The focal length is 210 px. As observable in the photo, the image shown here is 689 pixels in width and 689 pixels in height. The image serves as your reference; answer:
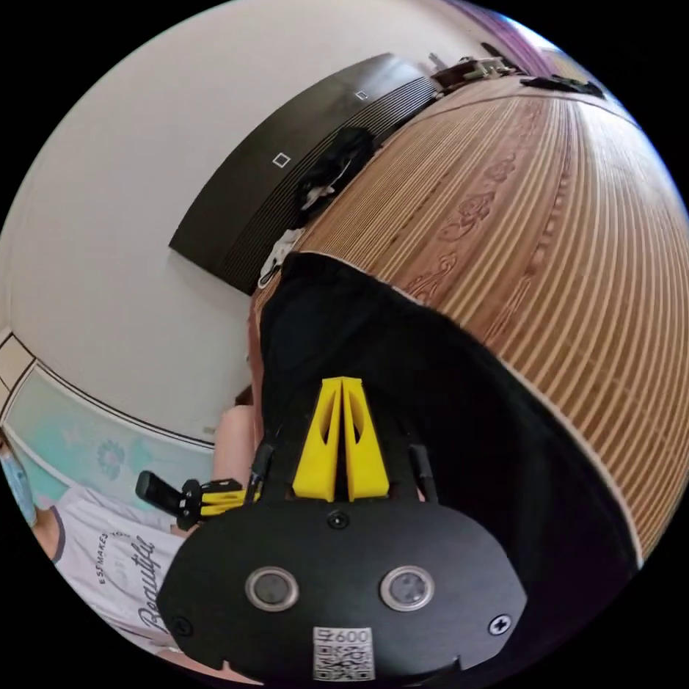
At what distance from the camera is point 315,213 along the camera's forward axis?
1.061m

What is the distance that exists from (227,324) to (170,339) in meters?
0.559

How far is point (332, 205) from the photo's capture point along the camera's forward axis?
0.872m

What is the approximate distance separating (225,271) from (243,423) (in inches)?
49.74

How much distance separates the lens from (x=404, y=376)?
0.219 metres

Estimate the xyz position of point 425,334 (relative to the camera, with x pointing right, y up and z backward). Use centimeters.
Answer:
(9.1, 1.2, -22.1)

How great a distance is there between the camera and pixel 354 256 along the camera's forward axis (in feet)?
1.514

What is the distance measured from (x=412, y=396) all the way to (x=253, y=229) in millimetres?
1549

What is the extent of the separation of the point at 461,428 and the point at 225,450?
58.4 centimetres

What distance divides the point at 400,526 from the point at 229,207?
1709mm

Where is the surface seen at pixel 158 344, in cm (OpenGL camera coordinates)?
(-166.9, 2.6, -140.4)

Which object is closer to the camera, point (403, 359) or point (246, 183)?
point (403, 359)

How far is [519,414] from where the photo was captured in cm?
11.9

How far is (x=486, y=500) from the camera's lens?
10.9 centimetres

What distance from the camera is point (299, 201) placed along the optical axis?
3.510ft

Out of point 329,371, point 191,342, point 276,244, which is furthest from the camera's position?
point 191,342

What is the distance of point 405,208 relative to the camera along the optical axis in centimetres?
39.6

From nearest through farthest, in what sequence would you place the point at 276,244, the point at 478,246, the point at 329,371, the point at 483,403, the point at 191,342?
the point at 483,403 → the point at 478,246 → the point at 329,371 → the point at 276,244 → the point at 191,342

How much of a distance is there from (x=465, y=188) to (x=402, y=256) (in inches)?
7.59

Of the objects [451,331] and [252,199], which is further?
[252,199]

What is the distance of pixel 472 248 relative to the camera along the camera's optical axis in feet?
0.759

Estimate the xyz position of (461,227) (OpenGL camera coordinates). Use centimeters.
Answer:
(17.7, 17.9, -25.8)

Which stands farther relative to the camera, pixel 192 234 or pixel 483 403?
pixel 192 234
